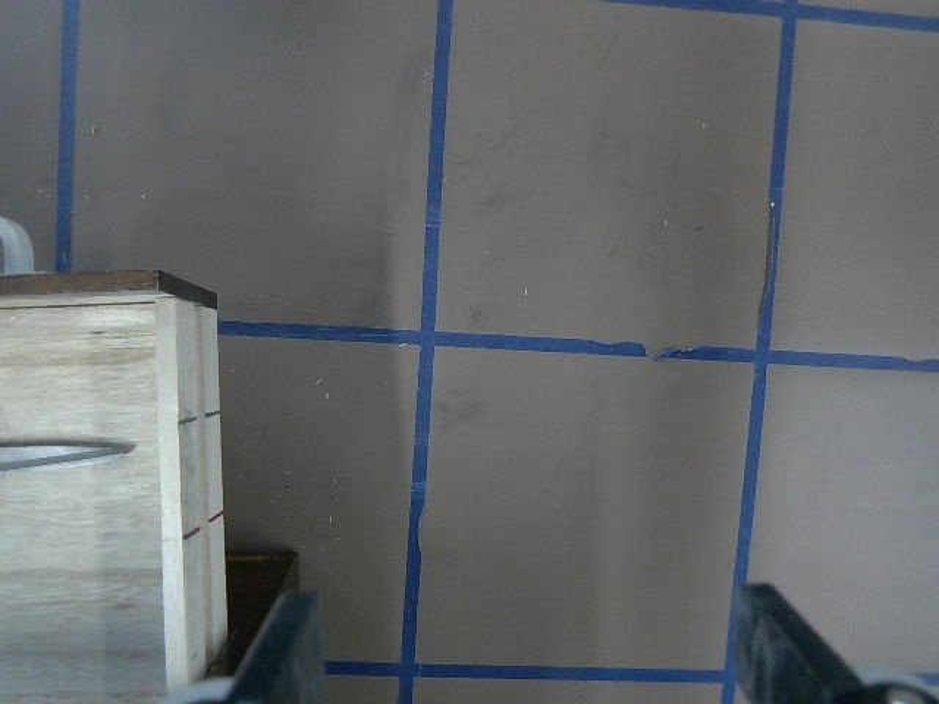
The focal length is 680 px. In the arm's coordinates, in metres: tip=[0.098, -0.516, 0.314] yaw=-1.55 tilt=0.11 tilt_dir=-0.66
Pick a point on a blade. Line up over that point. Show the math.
Blade: pixel (44, 455)
Where the gripper would land: (464, 428)
Offset right in the picture: about -0.217 m
Offset up in the picture: about 0.009 m (measured parallel to the ground, though from here the point appears below the landing spot)
Picture right, in the arm's axes = (cos(yaw), sin(yaw)) = (cos(-1.55), sin(-1.55)) = (0.021, -1.000)
Picture up, in the arm's axes = (-sin(yaw), cos(yaw)) = (1.000, 0.021)
Move = offset right * picture right + offset up * picture up = -0.217 * (0.021, -1.000) + 0.009 * (1.000, 0.021) = (0.004, 0.217) m
New position = tip + move = (0.098, -0.516) + (0.004, 0.217) = (0.102, -0.299) m
Distance to move = sqrt(0.004^2 + 0.217^2) = 0.217 m
Lined up before the move (within 0.02 m)? 0.217 >= 0.02, so no
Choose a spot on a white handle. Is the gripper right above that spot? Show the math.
White handle: pixel (18, 248)
Where the gripper would land: (464, 428)
Offset right in the picture: about -0.211 m
Offset up in the picture: about 0.109 m
Picture right, in the arm's axes = (cos(yaw), sin(yaw)) = (cos(-1.55), sin(-1.55)) = (0.021, -1.000)
Picture up, in the arm's axes = (-sin(yaw), cos(yaw)) = (1.000, 0.021)
Move = offset right * picture right + offset up * picture up = -0.211 * (0.021, -1.000) + 0.109 * (1.000, 0.021) = (0.105, 0.213) m
New position = tip + move = (0.098, -0.516) + (0.105, 0.213) = (0.203, -0.303) m
Distance to move = sqrt(0.105^2 + 0.213^2) = 0.237 m
Lined up (within 0.02 m)? 0.237 >= 0.02, so no
